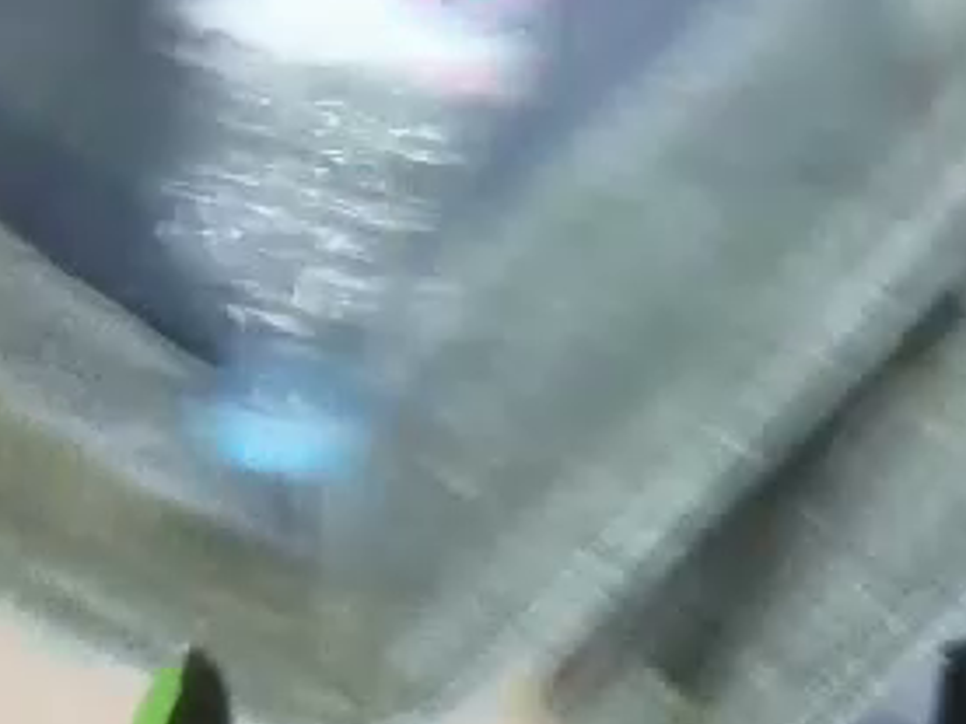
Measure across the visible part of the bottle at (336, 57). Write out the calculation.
Physical size ≈ 7.6 cm
Edges: (177, 42), (525, 76)
Size in pixels = √((525 - 177)² + (76 - 42)²) = 350 px
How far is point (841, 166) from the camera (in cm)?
26.1
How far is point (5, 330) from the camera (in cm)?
26.6
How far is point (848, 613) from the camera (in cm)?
29.0
